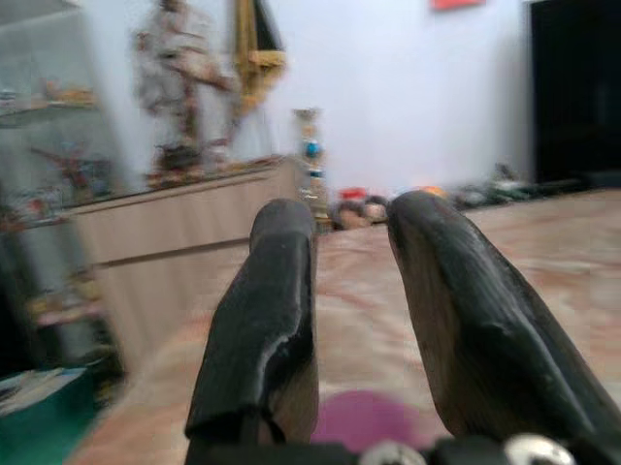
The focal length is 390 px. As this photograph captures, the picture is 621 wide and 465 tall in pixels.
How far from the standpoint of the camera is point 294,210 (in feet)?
0.305

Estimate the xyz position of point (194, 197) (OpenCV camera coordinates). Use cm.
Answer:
(-29.5, -8.6, 102.8)

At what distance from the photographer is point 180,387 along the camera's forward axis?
0.440m

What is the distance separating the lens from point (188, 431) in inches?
2.44

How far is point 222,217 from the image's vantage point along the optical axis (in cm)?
104.1

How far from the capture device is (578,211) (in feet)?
2.776

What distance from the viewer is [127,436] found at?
378mm

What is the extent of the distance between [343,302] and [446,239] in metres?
0.505

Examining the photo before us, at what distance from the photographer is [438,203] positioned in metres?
0.087

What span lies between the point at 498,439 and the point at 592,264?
1.950ft

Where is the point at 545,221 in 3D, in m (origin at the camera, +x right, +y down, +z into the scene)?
(0.523, -0.018, 0.831)

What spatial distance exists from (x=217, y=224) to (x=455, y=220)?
1.007 metres

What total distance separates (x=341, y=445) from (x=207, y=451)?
0.80 inches

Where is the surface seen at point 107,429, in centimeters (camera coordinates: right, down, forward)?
(-20.2, 20.4, 39.4)

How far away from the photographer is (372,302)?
54.9 centimetres

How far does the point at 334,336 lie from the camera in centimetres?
48.1
